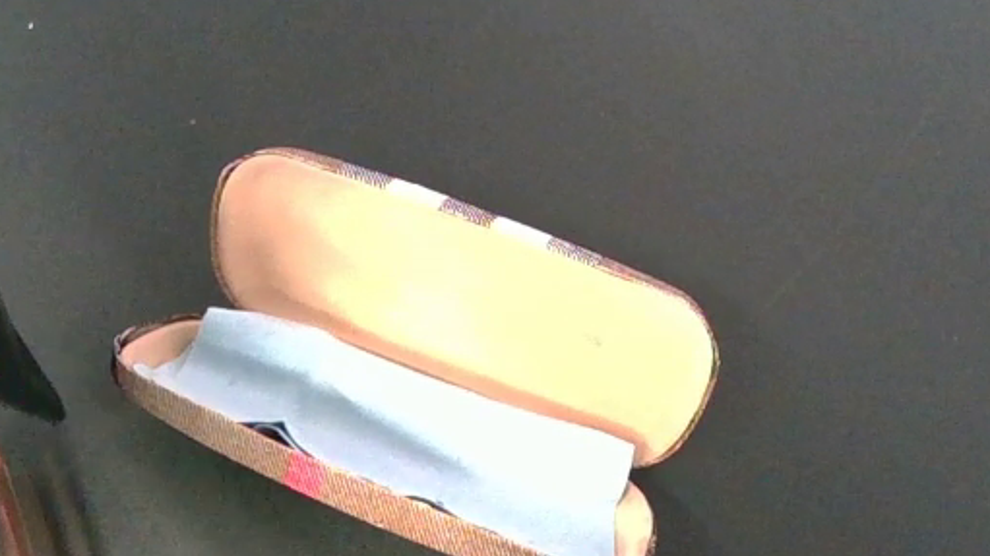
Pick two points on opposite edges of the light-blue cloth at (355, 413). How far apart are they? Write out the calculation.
True span: about 13.0 cm
Edge pixels: (187, 352), (615, 507)
Span in the image = sqrt((615 - 187)^2 + (507 - 352)^2) = 455 px
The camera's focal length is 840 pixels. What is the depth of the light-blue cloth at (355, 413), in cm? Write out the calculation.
Depth = focal length * true span / span in the image = 840 * 13.0 / 455 = 24.0 cm
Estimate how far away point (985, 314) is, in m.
0.290
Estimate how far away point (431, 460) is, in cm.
24.1
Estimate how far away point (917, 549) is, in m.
0.259
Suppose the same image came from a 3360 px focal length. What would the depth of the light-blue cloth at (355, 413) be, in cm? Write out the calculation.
Depth = focal length * true span / span in the image = 3360 * 13.0 / 455 = 96.0 cm
